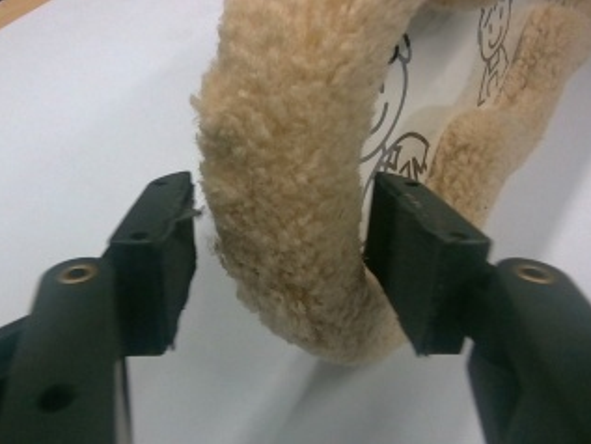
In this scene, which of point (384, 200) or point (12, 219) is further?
point (12, 219)

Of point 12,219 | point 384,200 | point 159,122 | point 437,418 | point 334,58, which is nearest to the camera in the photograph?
point 334,58

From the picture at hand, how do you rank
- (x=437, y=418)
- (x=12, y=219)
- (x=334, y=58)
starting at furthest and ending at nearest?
(x=12, y=219) → (x=437, y=418) → (x=334, y=58)

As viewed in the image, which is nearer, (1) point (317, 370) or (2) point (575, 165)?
(1) point (317, 370)

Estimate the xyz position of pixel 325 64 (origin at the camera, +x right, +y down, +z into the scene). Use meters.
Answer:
(0.005, -0.025, 0.066)

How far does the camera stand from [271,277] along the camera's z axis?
3.08 inches

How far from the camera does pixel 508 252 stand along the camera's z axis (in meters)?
0.17

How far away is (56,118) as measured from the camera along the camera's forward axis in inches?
9.06

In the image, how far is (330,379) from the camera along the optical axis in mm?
142

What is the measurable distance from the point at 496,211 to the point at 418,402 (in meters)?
0.09

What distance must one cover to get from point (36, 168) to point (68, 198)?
0.110 feet

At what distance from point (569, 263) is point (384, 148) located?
10.2cm

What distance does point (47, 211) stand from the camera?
188 millimetres

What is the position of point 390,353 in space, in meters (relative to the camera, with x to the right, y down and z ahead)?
(0.033, 0.046, 0.146)

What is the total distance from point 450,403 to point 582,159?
13.6cm

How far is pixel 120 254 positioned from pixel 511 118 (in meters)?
0.16

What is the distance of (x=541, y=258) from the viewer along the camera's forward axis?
0.556ft

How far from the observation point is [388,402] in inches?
5.44

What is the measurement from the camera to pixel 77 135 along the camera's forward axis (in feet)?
0.72

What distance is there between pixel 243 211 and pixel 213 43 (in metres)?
0.23

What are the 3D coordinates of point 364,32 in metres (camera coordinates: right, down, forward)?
(0.011, -0.030, 0.065)

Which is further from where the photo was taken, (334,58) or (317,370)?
(317,370)

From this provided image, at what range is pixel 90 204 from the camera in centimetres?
19.0
